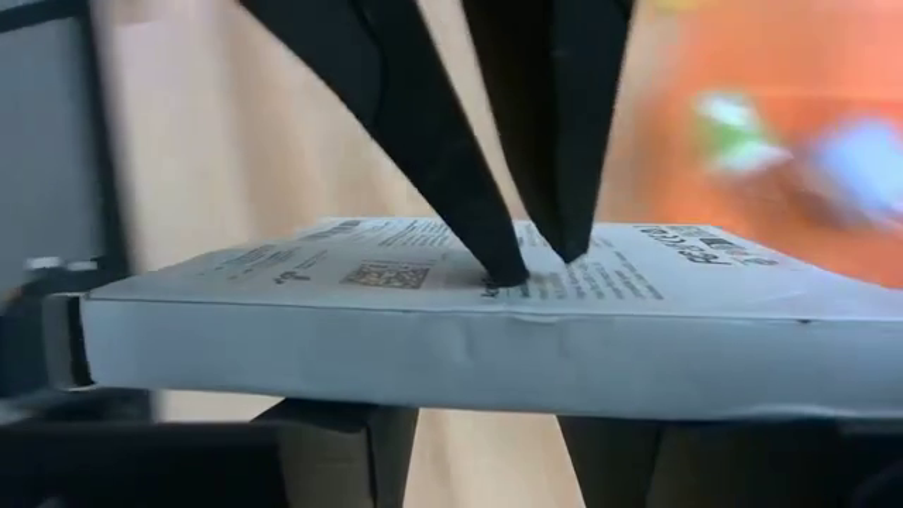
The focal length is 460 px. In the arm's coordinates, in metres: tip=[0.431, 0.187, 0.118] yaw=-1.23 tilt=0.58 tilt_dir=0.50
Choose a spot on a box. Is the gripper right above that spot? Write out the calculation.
Box: at (687, 326)
Where the gripper would land: (494, 332)
Gap right in the image ≈ 0.023 m
Gap up in the image ≈ -0.002 m
Image right, in the arm's axes = (cos(yaw), sin(yaw)) = (cos(-1.23), sin(-1.23)) = (0.334, -0.942)
Image up, in the arm's axes = (-sin(yaw), cos(yaw)) = (0.942, 0.334)
Move = gap right * image right + gap up * image up = 0.023 * (0.334, -0.942) + (-0.002) * (0.942, 0.334) = (0.006, -0.022) m
New position = tip + move = (0.431, 0.187) + (0.006, -0.022) = (0.437, 0.165) m
Distance to move = sqrt(0.006^2 + (-0.022)^2) = 0.023 m
Lined up (within 0.02 m)? 0.023 >= 0.02, so no
